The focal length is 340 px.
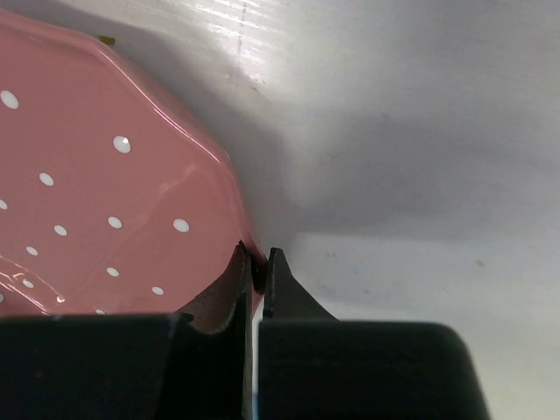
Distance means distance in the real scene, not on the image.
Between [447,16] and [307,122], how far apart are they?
5.8cm

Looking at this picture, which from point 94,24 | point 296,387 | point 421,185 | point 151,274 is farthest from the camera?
point 151,274

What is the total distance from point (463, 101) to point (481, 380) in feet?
0.65

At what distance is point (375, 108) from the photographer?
0.430ft

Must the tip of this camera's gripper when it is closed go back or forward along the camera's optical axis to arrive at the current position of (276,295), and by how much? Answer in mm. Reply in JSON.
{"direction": "back", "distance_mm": 58}

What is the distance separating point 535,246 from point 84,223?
0.729 feet

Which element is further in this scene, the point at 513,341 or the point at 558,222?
the point at 513,341

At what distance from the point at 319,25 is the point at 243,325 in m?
0.10

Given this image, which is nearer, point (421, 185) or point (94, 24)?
point (94, 24)

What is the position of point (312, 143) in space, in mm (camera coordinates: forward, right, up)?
(142, 14, 29)

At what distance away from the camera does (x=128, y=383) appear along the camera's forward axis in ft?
0.10

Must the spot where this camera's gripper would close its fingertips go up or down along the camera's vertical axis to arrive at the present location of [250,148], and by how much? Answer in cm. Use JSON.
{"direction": "up", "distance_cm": 4.5}

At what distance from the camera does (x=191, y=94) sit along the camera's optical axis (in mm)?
135

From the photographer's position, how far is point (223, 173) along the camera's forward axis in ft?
0.47

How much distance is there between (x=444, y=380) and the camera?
3.1 cm

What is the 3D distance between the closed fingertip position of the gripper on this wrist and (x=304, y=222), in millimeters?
28

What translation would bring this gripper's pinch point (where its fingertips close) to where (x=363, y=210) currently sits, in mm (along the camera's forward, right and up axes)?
(10, 45, 19)

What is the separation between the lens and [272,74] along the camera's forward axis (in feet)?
0.42

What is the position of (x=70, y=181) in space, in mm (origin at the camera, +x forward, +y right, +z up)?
(159, -97, 14)

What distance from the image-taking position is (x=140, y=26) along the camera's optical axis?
4.80 inches

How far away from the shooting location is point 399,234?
0.17m

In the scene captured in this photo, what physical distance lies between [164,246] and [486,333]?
192 mm

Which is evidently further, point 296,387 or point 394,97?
point 394,97

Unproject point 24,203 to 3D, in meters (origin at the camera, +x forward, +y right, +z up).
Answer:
(0.171, -0.128, 0.004)

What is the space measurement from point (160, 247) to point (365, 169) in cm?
10.8

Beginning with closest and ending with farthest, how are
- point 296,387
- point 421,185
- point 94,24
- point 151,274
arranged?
1. point 296,387
2. point 94,24
3. point 421,185
4. point 151,274

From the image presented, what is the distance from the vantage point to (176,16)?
0.390 ft
